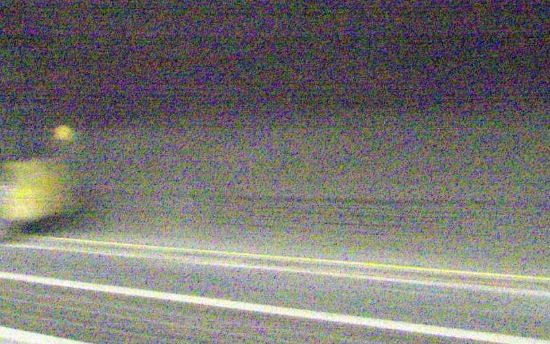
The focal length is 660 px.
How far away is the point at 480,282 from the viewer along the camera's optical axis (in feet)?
26.2

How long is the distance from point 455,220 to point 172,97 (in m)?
5.49

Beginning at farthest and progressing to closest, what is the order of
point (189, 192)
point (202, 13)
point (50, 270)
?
1. point (189, 192)
2. point (202, 13)
3. point (50, 270)

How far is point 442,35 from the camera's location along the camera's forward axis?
31.4 ft

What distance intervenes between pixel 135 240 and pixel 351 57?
471 centimetres

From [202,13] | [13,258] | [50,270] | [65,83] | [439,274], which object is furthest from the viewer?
[65,83]

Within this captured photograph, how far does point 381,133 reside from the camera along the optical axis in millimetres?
10285

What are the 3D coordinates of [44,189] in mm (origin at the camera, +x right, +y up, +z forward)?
(-4141, -308, 11629)

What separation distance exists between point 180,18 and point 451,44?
463 centimetres

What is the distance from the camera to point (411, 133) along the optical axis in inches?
396

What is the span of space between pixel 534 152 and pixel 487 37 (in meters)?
1.65

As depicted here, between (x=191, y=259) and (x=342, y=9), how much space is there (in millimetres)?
4312

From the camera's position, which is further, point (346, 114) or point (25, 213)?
point (25, 213)

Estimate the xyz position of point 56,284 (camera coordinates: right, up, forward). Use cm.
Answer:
(-267, -131, 796)

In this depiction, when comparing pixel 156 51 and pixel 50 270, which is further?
pixel 156 51

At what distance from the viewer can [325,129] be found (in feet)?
35.2

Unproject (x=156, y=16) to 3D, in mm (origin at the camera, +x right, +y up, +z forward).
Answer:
(-2118, 2662, 11626)

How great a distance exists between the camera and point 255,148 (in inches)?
446

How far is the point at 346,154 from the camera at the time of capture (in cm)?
1053

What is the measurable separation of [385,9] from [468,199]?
2908 millimetres

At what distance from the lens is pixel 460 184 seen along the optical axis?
31.8ft

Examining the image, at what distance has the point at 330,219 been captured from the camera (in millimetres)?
10558
